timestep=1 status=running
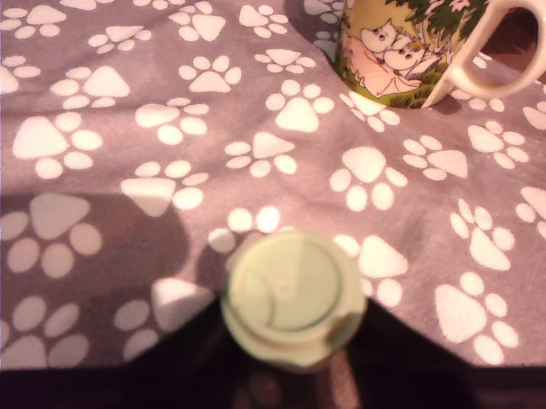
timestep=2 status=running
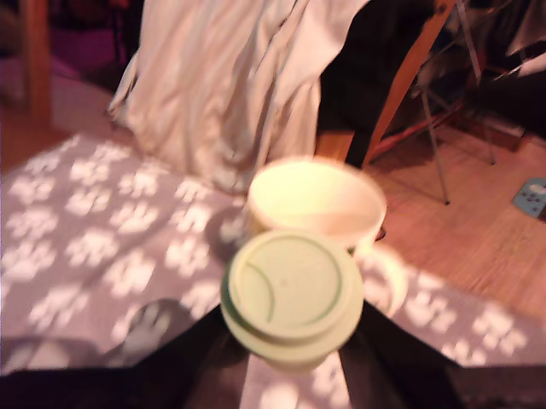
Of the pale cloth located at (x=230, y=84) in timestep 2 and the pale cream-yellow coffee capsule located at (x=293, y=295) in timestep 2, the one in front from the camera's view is the pale cream-yellow coffee capsule.
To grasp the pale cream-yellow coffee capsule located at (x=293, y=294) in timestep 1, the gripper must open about 3 centimetres.
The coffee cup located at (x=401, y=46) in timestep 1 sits 18 centimetres from the camera.
